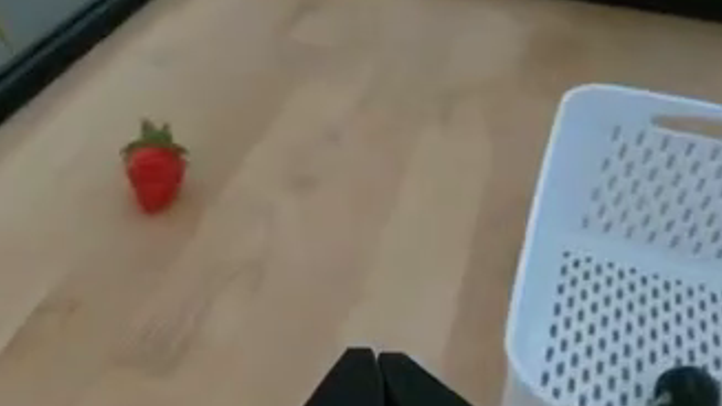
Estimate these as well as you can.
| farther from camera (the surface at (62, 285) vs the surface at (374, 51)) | surface at (374, 51) |
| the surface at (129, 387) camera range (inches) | 11 |
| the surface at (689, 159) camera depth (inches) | 13 |
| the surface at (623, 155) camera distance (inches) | 14 |
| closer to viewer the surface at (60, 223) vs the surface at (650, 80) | surface at (60, 223) |
